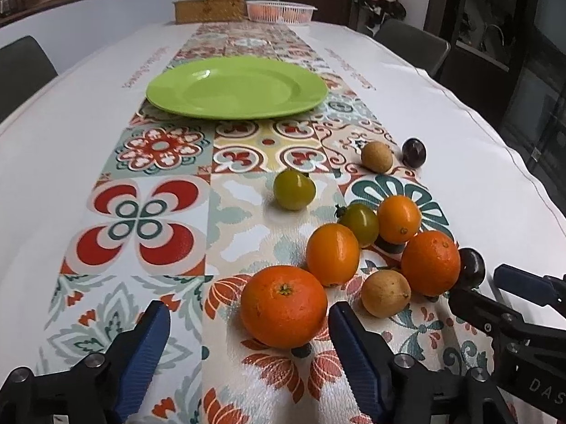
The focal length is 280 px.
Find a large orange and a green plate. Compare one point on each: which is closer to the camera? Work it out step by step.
Large orange: pixel (283, 308), depth: about 11.7 cm
Green plate: pixel (243, 87), depth: about 32.8 cm
Compare the depths: 11.7 < 32.8
Closer: large orange
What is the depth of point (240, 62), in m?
0.370
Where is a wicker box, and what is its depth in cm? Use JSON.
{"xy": [220, 8], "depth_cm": 77.7}
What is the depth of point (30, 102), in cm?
37.7
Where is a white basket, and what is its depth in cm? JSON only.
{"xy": [263, 11], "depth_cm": 77.6}
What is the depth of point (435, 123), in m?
0.322
